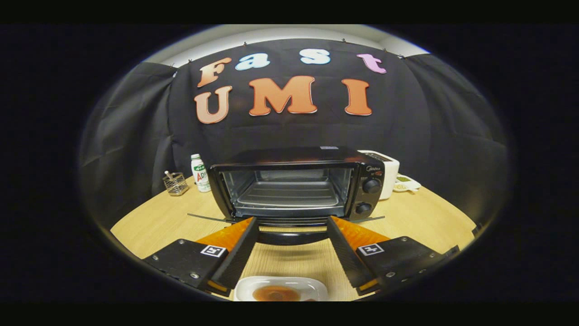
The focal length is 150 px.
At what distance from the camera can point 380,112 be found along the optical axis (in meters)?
0.68

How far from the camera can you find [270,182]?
47.5cm

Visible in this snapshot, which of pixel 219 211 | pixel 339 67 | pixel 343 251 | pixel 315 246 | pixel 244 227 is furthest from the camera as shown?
pixel 339 67

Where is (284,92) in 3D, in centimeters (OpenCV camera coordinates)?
(-4.7, -45.8, 67.3)

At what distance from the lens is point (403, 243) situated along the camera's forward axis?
66mm

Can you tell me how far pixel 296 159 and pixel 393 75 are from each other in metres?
0.91

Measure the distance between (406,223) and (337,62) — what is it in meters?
0.89

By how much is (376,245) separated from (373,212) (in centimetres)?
33.0

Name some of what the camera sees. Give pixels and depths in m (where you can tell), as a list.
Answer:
- toaster oven (298,186): 0.434 m
- food (277,294)
- small wire basket (175,184)
- white bottle (200,173): 0.569 m
- white appliance (388,170): 0.365 m
- white plate (312,285)

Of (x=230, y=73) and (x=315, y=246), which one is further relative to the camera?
(x=230, y=73)

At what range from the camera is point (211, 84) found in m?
0.65

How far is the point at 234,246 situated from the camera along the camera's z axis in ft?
0.29

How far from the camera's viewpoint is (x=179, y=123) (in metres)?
0.76

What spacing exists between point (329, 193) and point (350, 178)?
9.8cm

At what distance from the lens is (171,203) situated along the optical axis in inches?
18.31

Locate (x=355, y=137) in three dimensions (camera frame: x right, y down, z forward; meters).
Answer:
(0.342, -0.197, 0.752)

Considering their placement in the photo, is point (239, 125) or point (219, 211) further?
point (239, 125)

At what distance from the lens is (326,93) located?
66.2cm
